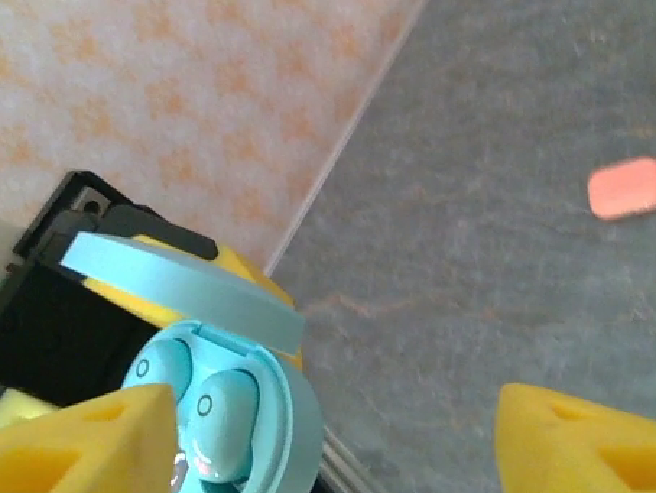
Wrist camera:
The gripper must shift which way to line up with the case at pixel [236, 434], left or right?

left

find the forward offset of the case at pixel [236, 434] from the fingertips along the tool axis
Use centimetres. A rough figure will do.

1

